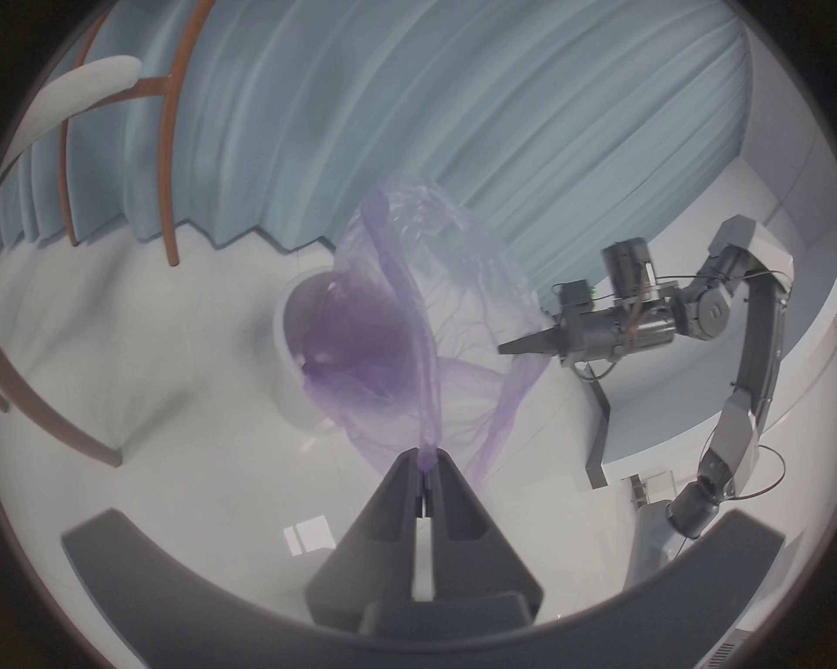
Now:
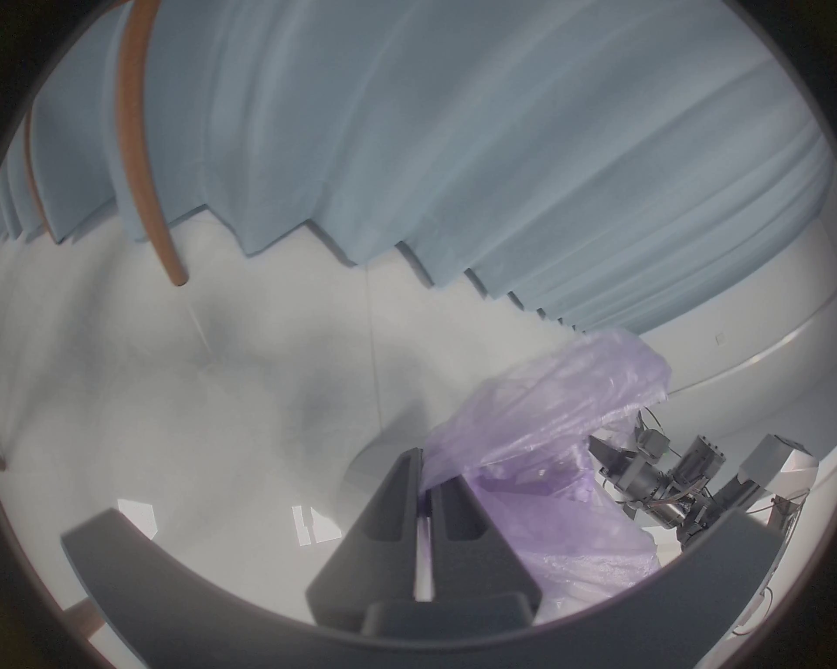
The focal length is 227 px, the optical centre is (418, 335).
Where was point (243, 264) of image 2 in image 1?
[214, 254]
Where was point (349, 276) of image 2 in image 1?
[285, 261]
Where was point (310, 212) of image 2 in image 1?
[256, 220]
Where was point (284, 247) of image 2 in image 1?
[240, 243]
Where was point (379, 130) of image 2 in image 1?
[291, 164]
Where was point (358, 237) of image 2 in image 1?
[287, 230]
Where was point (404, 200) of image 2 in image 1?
[311, 203]
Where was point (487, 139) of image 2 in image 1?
[357, 157]
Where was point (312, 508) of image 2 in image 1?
[254, 390]
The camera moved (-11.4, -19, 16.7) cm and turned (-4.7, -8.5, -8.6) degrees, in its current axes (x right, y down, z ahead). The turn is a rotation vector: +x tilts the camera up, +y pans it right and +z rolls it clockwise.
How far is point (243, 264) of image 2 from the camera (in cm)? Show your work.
Same point in image 1: (214, 254)
Lens distortion: too large to triangulate
Estimated depth ≈ 29.8 cm
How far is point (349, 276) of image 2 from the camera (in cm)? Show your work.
Same point in image 1: (285, 261)
Lens distortion: too large to triangulate
Estimated depth ≈ 40.5 cm
